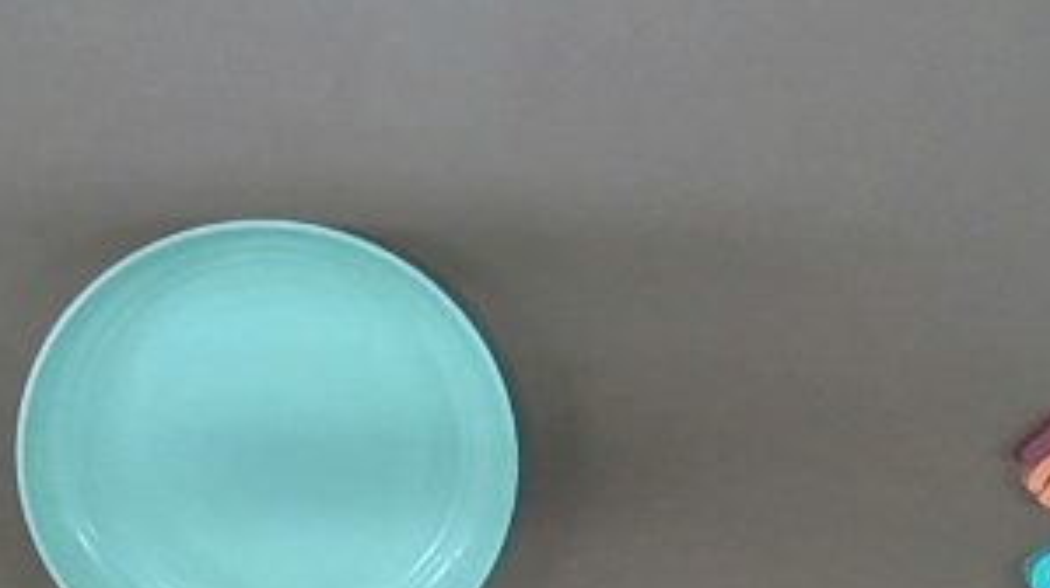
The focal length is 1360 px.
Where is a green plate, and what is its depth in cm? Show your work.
Location: (264, 414)
Opposite edges: (19, 458), (516, 458)
Apparent span = 516 - 19 = 497 px
Physical span: about 19.7 cm
Depth = focal length * physical span / apparent span = 1360 * 19.7 / 497 = 53.9 cm
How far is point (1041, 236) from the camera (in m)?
0.546
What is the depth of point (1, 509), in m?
0.562
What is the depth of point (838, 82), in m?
0.533
